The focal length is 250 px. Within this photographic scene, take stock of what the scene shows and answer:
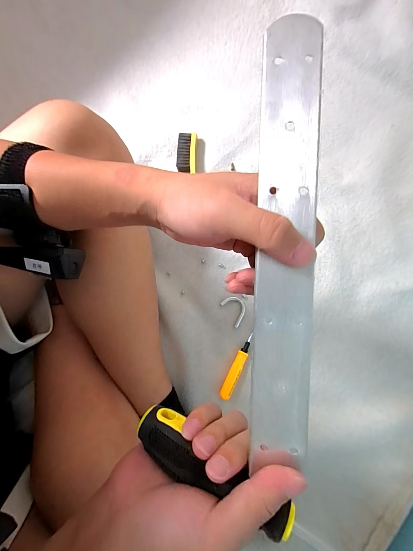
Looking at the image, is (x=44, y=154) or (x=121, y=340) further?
(x=121, y=340)

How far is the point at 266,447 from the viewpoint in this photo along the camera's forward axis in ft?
0.47

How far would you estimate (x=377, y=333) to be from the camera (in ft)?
1.19

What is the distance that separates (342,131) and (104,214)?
0.46 meters

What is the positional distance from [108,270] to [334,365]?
33.2cm

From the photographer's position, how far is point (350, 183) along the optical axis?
414 mm

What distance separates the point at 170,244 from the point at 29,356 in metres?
0.27

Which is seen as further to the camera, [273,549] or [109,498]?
[273,549]

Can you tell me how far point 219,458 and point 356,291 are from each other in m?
0.33

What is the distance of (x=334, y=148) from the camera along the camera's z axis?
0.43 m

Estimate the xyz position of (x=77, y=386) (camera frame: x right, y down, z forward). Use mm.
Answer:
(-146, 125, 276)

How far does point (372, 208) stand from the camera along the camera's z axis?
0.41m

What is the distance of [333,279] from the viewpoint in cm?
37.6

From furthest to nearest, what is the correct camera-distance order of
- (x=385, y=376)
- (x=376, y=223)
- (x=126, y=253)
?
(x=376, y=223) → (x=385, y=376) → (x=126, y=253)

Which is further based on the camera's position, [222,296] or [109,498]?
[222,296]

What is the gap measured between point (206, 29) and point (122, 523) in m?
0.70

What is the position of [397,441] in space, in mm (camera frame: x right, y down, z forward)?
(243, 211, 312)

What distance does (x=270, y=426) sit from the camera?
0.15 metres

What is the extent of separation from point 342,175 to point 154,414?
0.45 metres

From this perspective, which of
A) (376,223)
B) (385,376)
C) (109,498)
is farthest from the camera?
(376,223)

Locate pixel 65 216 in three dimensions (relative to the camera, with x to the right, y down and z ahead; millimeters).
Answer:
(-114, -48, 199)

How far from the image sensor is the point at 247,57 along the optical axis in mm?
460

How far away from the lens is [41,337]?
0.926 feet
